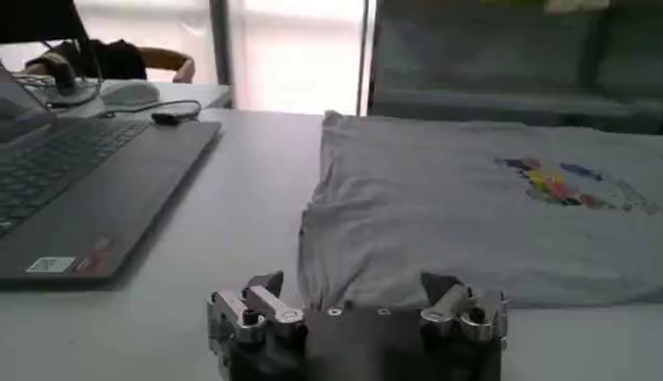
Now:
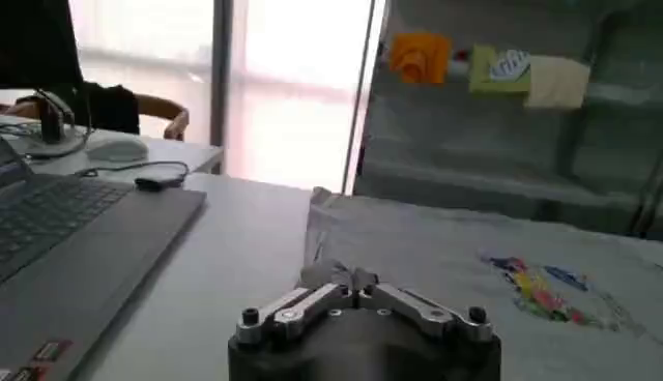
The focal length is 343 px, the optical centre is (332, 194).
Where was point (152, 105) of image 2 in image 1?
[156, 56]
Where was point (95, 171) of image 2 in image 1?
[113, 113]
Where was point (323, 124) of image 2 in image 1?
[331, 60]
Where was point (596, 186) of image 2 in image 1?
[623, 95]
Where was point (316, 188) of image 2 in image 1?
[327, 112]
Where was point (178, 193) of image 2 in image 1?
[194, 125]
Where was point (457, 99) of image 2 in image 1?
[471, 16]
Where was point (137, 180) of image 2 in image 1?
[153, 115]
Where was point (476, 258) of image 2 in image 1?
[489, 161]
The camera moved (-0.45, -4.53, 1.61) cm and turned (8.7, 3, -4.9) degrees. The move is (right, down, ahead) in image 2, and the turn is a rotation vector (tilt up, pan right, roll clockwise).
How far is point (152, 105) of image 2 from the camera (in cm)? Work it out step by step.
In image 1: (156, 56)
Lens distortion: small
Corrected for the turn = (156, 56) rotated by (-8.7, -3, 4.9) degrees = (153, 96)
Disparity in y = 96 - 105 = -9 px, too small to triangulate
Estimated depth ≈ 159.8 cm
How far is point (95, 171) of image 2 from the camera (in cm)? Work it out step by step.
In image 1: (113, 113)
Lens distortion: small
Corrected for the turn = (113, 113) rotated by (-8.7, -3, 4.9) degrees = (99, 145)
Disparity in y = 145 - 171 = -26 px
Pixels from centre = 145 - 194 = -49 px
Depth = (focal length * move down - pixels from centre * move ahead) / disparity = (343 * (-4.53) - (-49) * 1.61) / (-26) = (-1553.79 - (-78.89)) / (-26) = -1474.9 / (-26) = 56.7 cm
